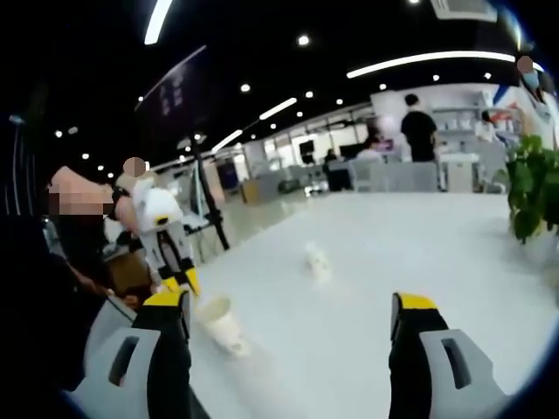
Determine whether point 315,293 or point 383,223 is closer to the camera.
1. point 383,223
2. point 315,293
2
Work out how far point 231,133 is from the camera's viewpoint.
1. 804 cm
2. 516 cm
2
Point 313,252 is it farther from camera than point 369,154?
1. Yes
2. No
2
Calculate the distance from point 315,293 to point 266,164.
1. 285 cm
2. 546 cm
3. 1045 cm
2
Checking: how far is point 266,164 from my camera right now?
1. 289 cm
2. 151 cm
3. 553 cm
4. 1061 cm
3
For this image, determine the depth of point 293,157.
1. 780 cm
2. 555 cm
2
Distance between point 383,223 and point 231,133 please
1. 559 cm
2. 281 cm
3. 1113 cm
1
